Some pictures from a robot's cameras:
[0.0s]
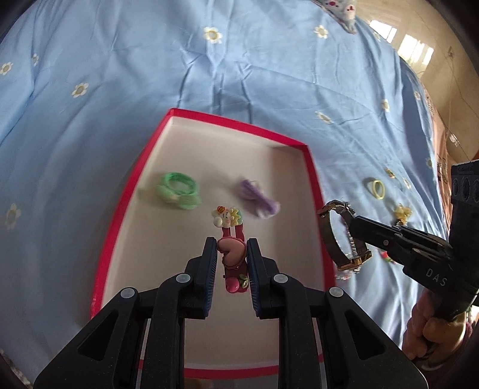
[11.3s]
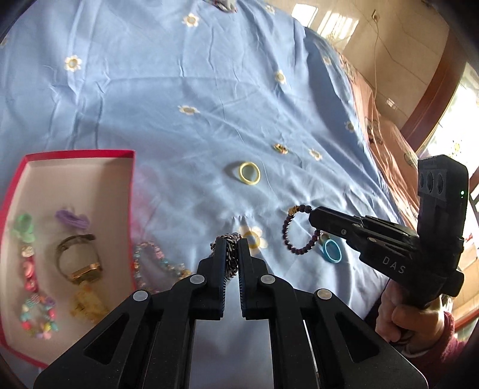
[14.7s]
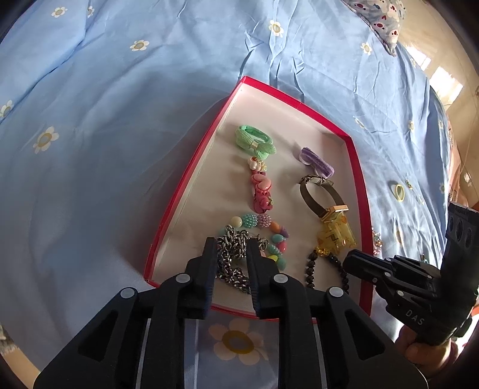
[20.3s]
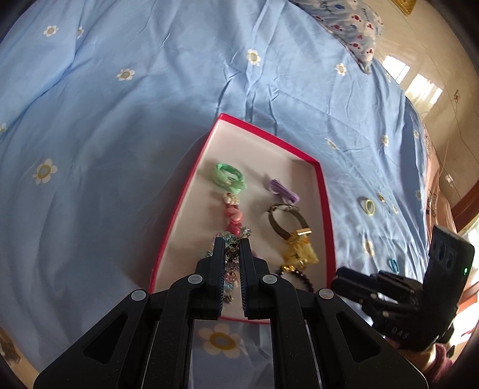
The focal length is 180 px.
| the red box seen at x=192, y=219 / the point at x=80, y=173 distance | 17.4 cm |
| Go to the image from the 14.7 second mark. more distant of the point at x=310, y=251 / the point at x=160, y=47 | the point at x=160, y=47 |
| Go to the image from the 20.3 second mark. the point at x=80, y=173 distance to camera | 18.9 cm |
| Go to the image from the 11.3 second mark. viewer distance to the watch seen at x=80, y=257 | 14.9 cm |
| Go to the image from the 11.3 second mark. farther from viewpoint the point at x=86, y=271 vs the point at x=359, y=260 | the point at x=359, y=260 |
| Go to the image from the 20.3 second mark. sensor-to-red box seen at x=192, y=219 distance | 20.0 cm |
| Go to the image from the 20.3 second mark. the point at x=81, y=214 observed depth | 16.6 cm |
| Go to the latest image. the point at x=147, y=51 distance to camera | 33.0 cm |
